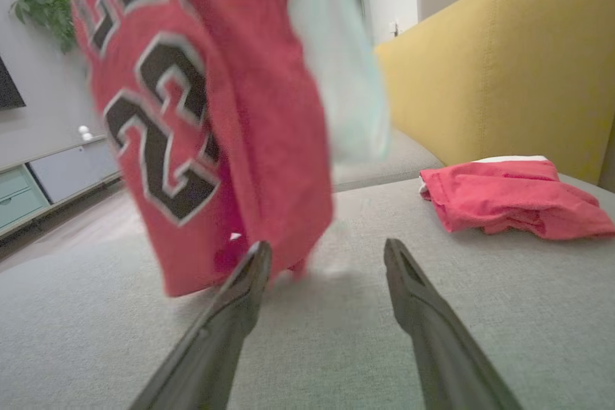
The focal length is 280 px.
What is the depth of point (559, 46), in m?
0.492
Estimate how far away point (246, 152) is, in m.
0.194
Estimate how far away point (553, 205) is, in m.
0.249
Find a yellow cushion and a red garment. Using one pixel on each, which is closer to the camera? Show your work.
Yellow cushion: at (502, 72), depth ≈ 51.9 cm
Red garment: at (497, 195), depth ≈ 27.7 cm
Comparison: 27.7 < 51.9
Closer to the camera: red garment
